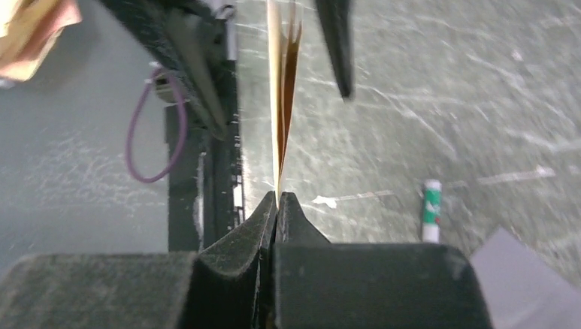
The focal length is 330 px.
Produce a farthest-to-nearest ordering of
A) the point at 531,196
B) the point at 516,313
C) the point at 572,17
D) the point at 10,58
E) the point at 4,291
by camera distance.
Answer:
the point at 10,58 > the point at 572,17 > the point at 531,196 > the point at 516,313 > the point at 4,291

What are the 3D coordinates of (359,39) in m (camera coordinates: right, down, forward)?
(0.114, -0.205, 0.528)

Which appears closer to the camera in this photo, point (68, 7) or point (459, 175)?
point (459, 175)

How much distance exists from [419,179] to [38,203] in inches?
24.20

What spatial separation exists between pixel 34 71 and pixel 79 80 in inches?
2.72

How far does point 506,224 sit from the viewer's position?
1.396 ft

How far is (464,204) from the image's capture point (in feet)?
1.444

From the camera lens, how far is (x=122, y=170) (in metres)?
0.537

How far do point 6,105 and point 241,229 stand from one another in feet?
2.457

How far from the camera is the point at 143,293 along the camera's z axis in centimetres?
3.2

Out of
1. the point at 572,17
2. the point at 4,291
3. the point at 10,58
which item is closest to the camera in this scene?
the point at 4,291

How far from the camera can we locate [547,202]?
0.424 m

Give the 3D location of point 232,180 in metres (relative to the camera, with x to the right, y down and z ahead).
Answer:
(-0.089, 0.025, 0.504)

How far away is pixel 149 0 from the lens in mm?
129

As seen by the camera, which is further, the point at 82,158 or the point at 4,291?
the point at 82,158

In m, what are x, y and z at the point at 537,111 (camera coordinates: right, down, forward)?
(0.352, -0.075, 0.453)

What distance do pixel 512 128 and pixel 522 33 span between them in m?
0.158

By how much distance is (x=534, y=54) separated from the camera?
0.474m

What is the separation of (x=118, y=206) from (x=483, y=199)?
1.783ft

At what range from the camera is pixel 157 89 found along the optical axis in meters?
0.559

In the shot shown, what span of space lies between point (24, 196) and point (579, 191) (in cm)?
84.8

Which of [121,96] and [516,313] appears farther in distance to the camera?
[121,96]

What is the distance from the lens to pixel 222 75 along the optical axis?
551 millimetres
